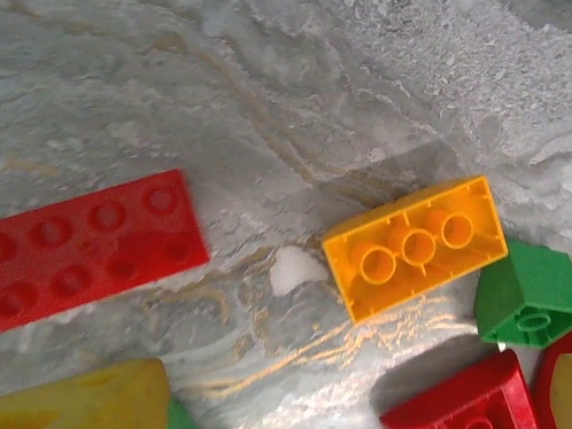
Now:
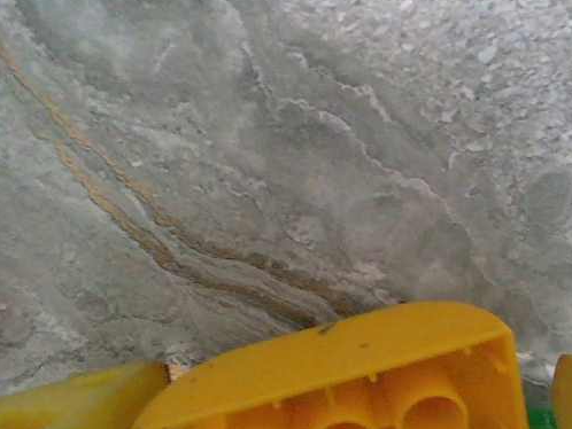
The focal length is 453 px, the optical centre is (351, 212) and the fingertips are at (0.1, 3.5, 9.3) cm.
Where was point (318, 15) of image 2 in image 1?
[373, 49]
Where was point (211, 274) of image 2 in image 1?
[330, 183]
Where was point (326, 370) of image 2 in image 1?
[404, 205]
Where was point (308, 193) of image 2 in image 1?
[375, 135]
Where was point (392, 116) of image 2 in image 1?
[411, 94]
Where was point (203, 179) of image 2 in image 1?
[324, 132]
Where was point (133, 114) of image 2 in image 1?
[289, 101]
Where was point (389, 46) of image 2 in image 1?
[406, 61]
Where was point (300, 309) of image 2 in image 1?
[376, 198]
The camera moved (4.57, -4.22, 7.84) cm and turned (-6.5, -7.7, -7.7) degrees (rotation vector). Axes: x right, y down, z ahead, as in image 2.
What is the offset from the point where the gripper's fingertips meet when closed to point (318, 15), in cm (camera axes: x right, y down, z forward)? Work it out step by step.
Same point in image 1: (373, 49)
Lens distortion: small
Corrected for the turn = (373, 49) rotated by (6.5, 7.7, 7.7) degrees = (464, -7)
Disparity in x = 464 - 318 = 146 px
Pixels from centre = 464 - 351 = 113 px
Depth = (focal length * move right - pixels from centre * move ahead) / disparity = (453 * 4.57 - 113 * 7.84) / 146 = (2070.21 - 885.92) / 146 = 1184.29 / 146 = 8.1 cm
Right of the camera = (x - centre x) * depth / focal length = (318 - 351) * 8.1 / 453 = -0.6 cm
Down from the camera = (y - centre y) * depth / focal length = (15 - 212) * 8.1 / 453 = -3.5 cm
From the fingertips = (right, down, depth) - fingertips = (-0.6, -3.5, 8.1) - (0.1, 3.5, 9.3) = (-0.7, -7.0, -1.2) cm
Between the fingers? no
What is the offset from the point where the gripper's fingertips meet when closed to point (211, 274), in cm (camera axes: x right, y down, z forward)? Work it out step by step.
Same point in image 1: (330, 183)
Lens distortion: small
Corrected for the turn = (330, 183) rotated by (6.5, 7.7, 7.7) degrees = (399, 132)
Disparity in x = 399 - 211 = 188 px
Pixels from centre = 399 - 351 = 48 px
Depth = (focal length * move right - pixels from centre * move ahead) / disparity = (453 * 4.57 - 48 * 7.84) / 188 = (2070.21 - 376.32) / 188 = 1693.89 / 188 = 9.0 cm
Right of the camera = (x - centre x) * depth / focal length = (211 - 351) * 9.0 / 453 = -2.8 cm
Down from the camera = (y - centre y) * depth / focal length = (274 - 212) * 9.0 / 453 = 1.2 cm
From the fingertips = (right, down, depth) - fingertips = (-2.8, 1.2, 9.0) - (0.1, 3.5, 9.3) = (-2.9, -2.3, -0.3) cm
Between the fingers? no
